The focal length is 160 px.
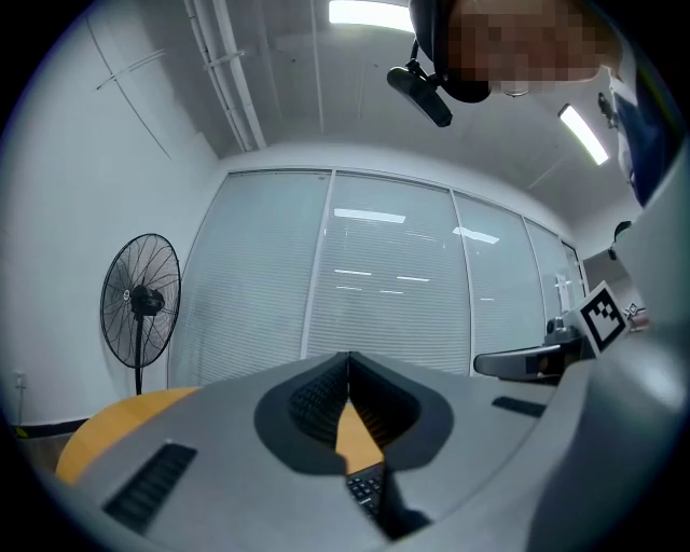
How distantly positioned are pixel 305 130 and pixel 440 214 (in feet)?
5.204

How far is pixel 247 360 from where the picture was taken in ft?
2.649

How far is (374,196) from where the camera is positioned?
3.754 feet

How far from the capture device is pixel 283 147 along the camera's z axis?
1277mm

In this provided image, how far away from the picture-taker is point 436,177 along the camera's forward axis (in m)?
1.240

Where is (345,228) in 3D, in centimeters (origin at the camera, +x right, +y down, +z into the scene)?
(-0.1, -32.1, 106.2)

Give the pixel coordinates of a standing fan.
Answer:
[140,302]

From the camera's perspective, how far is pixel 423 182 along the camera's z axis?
119.4 centimetres

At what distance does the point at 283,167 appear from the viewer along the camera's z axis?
46.37 inches

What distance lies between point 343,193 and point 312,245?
1.580ft

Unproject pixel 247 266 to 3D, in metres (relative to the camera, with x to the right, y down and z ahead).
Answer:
(-0.639, -0.059, 0.965)

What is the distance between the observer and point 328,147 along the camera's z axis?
128.3cm

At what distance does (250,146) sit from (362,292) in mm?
1754

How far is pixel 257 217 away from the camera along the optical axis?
106.6 cm

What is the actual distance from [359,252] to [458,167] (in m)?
1.514
